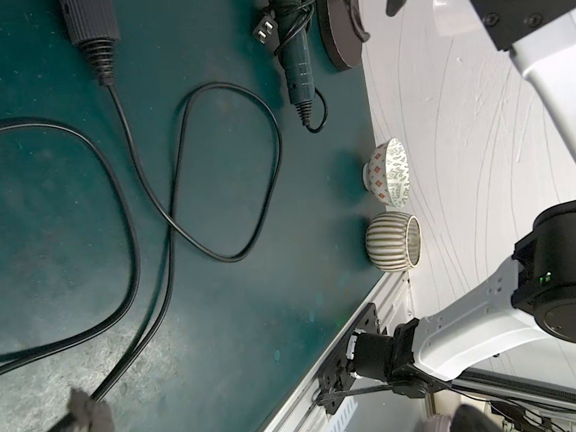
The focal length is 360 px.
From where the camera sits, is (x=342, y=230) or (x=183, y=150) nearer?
(x=183, y=150)

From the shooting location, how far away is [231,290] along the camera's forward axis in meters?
0.379

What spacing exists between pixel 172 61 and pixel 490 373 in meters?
0.843

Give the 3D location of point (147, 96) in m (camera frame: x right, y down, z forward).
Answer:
(-0.122, -0.097, 0.311)

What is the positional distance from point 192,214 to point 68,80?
0.141m

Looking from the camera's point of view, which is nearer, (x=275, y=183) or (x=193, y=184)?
(x=193, y=184)

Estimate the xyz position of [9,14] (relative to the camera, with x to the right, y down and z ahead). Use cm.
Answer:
(-18.2, -12.3, 23.0)

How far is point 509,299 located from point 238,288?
0.268 m

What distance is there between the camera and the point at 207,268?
355mm

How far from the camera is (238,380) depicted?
38.0 centimetres

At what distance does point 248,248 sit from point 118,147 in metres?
0.168

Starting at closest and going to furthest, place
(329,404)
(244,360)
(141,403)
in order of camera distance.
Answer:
1. (141,403)
2. (244,360)
3. (329,404)

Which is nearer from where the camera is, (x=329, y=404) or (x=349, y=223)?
(x=329, y=404)

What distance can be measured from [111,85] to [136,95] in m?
0.032

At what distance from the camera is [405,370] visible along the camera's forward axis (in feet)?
1.655

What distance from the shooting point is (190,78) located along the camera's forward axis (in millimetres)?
351

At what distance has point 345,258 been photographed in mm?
589

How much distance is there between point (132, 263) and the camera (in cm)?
29.1

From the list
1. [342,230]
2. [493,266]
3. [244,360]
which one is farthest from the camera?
[493,266]

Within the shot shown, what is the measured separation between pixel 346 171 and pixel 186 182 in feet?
1.099

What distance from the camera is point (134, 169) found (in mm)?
298

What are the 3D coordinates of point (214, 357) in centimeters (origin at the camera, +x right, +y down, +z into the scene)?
(-7.4, 13.1, 35.6)

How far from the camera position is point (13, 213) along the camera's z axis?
8.92 inches
